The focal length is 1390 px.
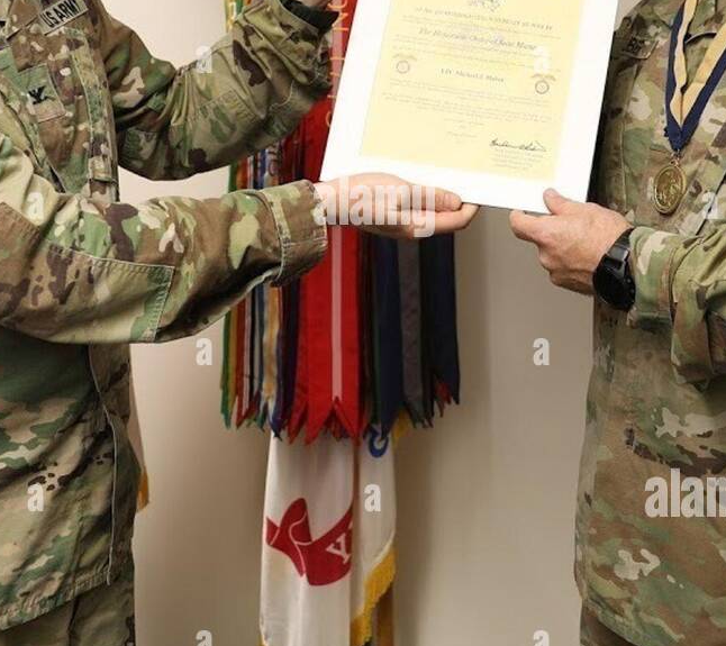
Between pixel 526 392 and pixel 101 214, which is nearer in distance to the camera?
pixel 101 214

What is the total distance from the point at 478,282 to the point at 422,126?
3.07ft

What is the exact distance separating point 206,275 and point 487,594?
136 cm

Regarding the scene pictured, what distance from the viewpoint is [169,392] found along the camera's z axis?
3.00 metres

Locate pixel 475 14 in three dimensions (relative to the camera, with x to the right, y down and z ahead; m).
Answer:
(0.16, -0.44, 1.94)

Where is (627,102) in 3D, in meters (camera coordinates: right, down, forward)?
(0.38, -0.32, 1.98)

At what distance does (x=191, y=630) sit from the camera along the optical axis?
3066 millimetres

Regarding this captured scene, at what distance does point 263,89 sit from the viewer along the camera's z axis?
2.24 meters

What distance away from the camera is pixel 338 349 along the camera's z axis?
2.54 m

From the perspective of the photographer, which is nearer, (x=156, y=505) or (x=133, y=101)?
(x=133, y=101)

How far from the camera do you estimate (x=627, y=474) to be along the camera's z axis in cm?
191

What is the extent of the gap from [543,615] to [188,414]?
2.81ft

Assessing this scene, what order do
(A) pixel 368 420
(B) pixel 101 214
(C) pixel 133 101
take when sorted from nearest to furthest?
1. (B) pixel 101 214
2. (C) pixel 133 101
3. (A) pixel 368 420

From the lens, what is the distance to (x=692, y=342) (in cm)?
174

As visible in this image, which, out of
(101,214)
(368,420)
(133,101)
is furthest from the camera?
(368,420)

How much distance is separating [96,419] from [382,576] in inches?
37.6

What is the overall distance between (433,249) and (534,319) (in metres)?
0.33

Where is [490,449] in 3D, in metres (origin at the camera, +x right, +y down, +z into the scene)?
(0.26, 0.26, 2.87)

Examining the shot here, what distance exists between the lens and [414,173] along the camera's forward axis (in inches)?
75.3

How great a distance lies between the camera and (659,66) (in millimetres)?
1947

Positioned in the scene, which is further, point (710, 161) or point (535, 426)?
point (535, 426)

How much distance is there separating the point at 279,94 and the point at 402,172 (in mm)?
426

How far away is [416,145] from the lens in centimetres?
192
